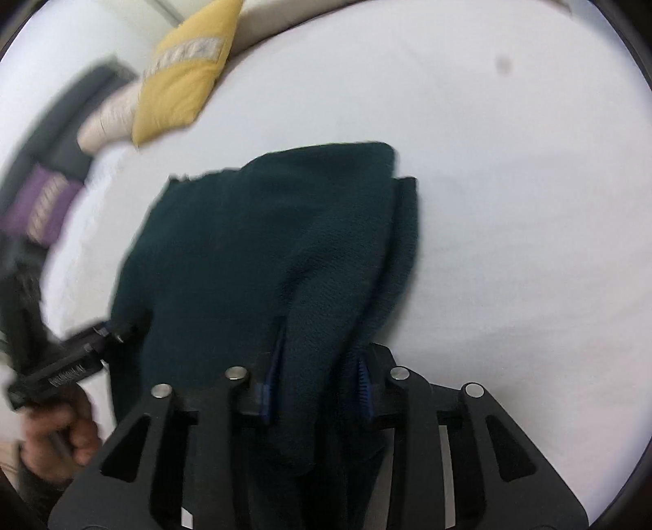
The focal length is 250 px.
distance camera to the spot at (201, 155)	25.3 centimetres
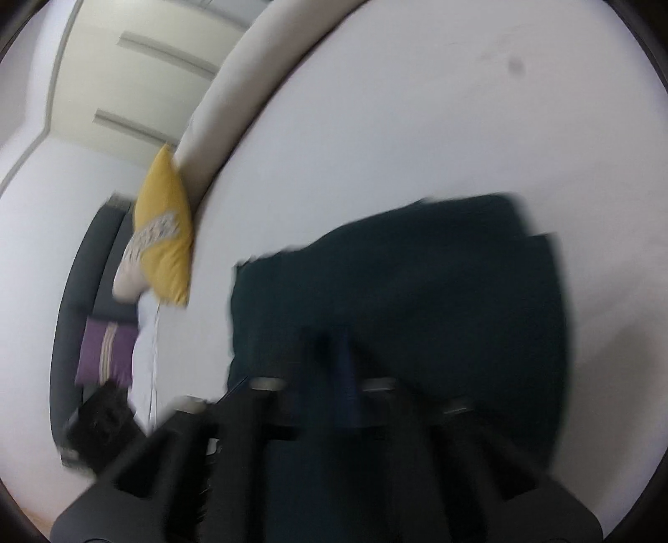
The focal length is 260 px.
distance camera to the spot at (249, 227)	31.7 centimetres
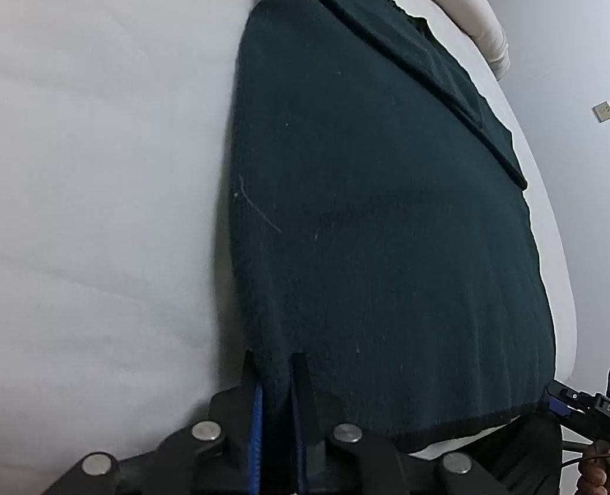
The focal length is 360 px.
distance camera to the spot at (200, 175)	13.0 centimetres
